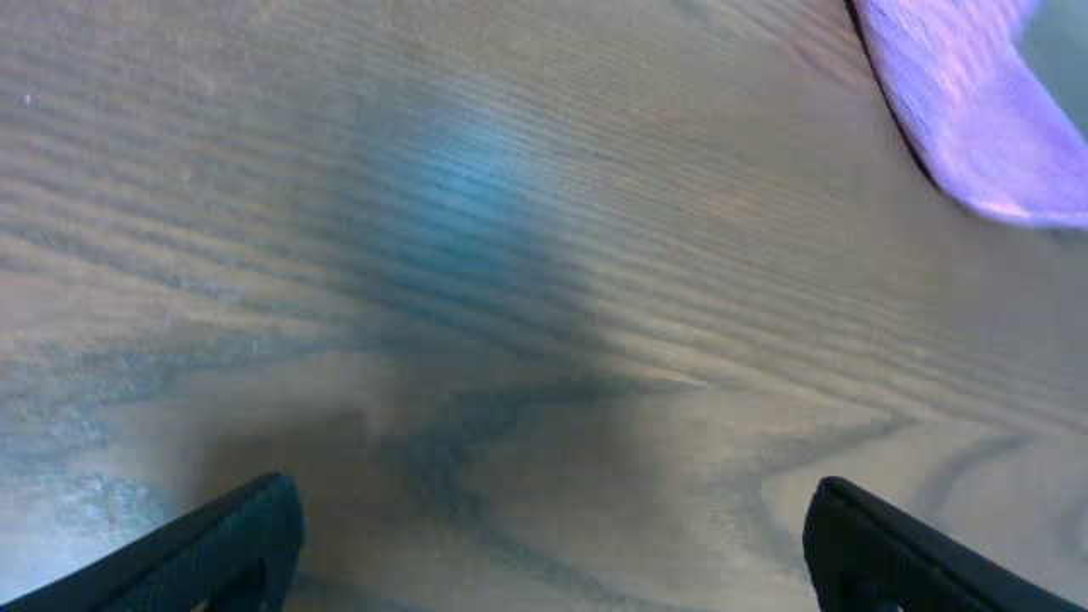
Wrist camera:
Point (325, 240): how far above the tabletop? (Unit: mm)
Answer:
0
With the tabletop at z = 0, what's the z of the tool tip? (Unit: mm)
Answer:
67
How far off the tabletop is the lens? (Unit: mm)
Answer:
161
